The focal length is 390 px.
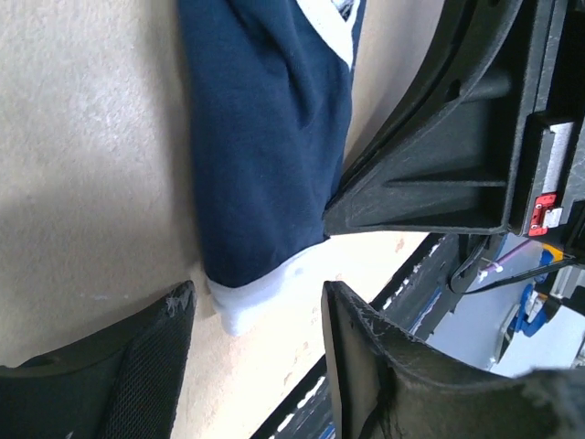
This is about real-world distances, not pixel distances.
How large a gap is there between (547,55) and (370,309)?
0.344ft

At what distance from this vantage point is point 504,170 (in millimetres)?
159

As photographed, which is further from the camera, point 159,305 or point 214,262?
point 214,262

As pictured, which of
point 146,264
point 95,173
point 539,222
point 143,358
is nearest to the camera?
point 143,358

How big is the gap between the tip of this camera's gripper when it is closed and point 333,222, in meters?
0.052

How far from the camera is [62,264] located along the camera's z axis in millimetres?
111

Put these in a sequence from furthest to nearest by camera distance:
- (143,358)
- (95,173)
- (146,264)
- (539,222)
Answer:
(539,222)
(146,264)
(95,173)
(143,358)

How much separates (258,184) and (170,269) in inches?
1.73

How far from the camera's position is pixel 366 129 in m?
0.201

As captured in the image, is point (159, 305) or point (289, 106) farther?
point (289, 106)

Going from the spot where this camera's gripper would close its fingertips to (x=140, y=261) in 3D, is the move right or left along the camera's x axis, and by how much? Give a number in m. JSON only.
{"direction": "left", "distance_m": 0.041}

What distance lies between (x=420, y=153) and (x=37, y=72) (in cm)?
13.7

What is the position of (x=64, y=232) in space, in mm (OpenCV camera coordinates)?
(-64, 4, 109)

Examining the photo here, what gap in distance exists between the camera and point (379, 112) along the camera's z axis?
0.204m

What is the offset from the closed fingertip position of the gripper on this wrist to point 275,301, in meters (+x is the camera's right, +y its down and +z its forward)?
(0.002, 0.011, 0.033)

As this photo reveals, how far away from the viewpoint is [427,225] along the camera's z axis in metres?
0.180

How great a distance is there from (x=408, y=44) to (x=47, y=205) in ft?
0.596

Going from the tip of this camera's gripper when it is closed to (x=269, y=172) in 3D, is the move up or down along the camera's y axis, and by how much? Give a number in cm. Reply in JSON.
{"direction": "up", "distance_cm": 4.3}

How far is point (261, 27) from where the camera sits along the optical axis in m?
0.118

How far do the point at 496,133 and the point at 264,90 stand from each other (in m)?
0.097

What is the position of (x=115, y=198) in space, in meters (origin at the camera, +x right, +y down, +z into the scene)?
(-0.053, -0.006, 0.117)

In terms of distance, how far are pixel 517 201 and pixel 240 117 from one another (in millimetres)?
117

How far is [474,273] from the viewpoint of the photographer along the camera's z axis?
0.430 meters

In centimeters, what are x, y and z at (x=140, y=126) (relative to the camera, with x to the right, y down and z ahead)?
(-4.5, -2.7, 11.4)

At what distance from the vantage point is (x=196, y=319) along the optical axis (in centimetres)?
15.9

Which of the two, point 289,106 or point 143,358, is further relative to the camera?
point 289,106

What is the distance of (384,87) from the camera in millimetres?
200
